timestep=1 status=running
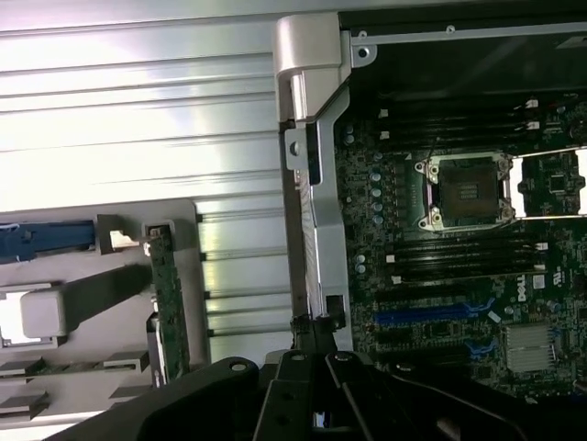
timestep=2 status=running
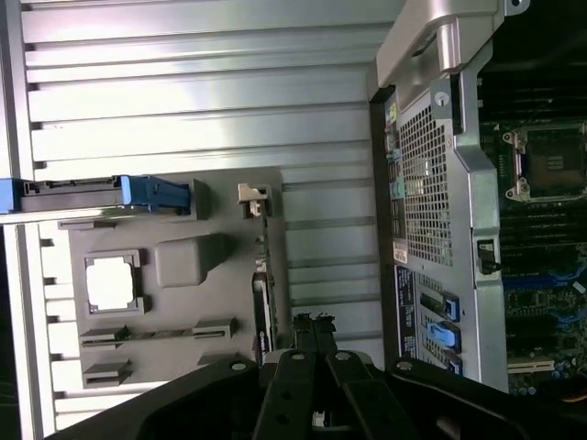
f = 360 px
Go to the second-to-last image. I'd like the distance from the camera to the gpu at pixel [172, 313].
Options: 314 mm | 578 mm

314 mm

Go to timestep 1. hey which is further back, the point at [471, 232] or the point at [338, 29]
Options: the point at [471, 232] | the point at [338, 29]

the point at [471, 232]

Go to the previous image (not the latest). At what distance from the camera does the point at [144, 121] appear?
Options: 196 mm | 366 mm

366 mm

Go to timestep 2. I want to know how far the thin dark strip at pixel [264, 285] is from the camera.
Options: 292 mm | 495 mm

292 mm

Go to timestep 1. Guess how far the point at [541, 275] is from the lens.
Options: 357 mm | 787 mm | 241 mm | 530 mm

357 mm

